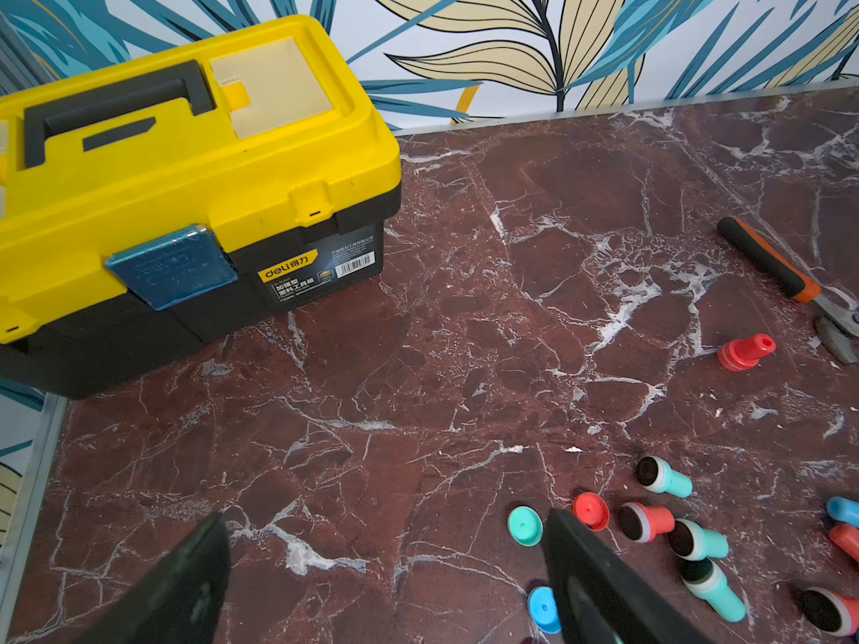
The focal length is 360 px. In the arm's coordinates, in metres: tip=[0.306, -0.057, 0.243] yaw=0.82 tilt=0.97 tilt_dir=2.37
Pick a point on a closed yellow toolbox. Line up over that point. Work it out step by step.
Closed yellow toolbox: pixel (123, 184)
Going straight down, the gripper lands at: (382, 530)
Gap right in the picture ≈ -0.162 m
Gap up in the picture ≈ 0.178 m
Picture right, in the arm's axes = (cos(yaw), sin(yaw)) = (cos(0.82), sin(0.82)) = (0.682, 0.731)
Picture up, in the arm's axes = (-sin(yaw), cos(yaw)) = (-0.731, 0.682)
Move = gap right × picture right + gap up × picture up = -0.162 × (0.682, 0.731) + 0.178 × (-0.731, 0.682) = (-0.241, 0.003) m
New position = tip + move = (0.306, -0.057) + (-0.241, 0.003) = (0.065, -0.054) m
Length of the move = √((-0.241)² + 0.003²) = 0.241 m
Lined up already (within 0.02 m)? 0.241 ≥ 0.02, so no
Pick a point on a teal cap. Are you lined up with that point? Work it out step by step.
Teal cap: pixel (524, 525)
Going straight down, the gripper lands at: (382, 530)
Gap right in the picture ≈ 0.118 m
Gap up in the picture ≈ 0.003 m
Picture right, in the arm's axes = (cos(yaw), sin(yaw)) = (cos(0.82), sin(0.82)) = (0.682, 0.731)
Picture up, in the arm's axes = (-sin(yaw), cos(yaw)) = (-0.731, 0.682)
Move = gap right × picture right + gap up × picture up = 0.118 × (0.682, 0.731) + 0.003 × (-0.731, 0.682) = (0.078, 0.088) m
New position = tip + move = (0.306, -0.057) + (0.078, 0.088) = (0.384, 0.031) m
Length of the move = √(0.078² + 0.088²) = 0.118 m
Lined up (within 0.02 m)? 0.118 ≥ 0.02, so no
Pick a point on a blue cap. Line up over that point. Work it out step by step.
Blue cap: pixel (544, 609)
Going straight down, the gripper lands at: (382, 530)
Gap right in the picture ≈ 0.123 m
Gap up in the picture ≈ -0.050 m
Picture right, in the arm's axes = (cos(yaw), sin(yaw)) = (cos(0.82), sin(0.82)) = (0.682, 0.731)
Picture up, in the arm's axes = (-sin(yaw), cos(yaw)) = (-0.731, 0.682)
Move = gap right × picture right + gap up × picture up = 0.123 × (0.682, 0.731) + (-0.050) × (-0.731, 0.682) = (0.120, 0.056) m
New position = tip + move = (0.306, -0.057) + (0.120, 0.056) = (0.426, -0.001) m
Length of the move = √(0.120² + 0.056²) = 0.132 m
Lined up already (within 0.02 m)? 0.132 ≥ 0.02, so no
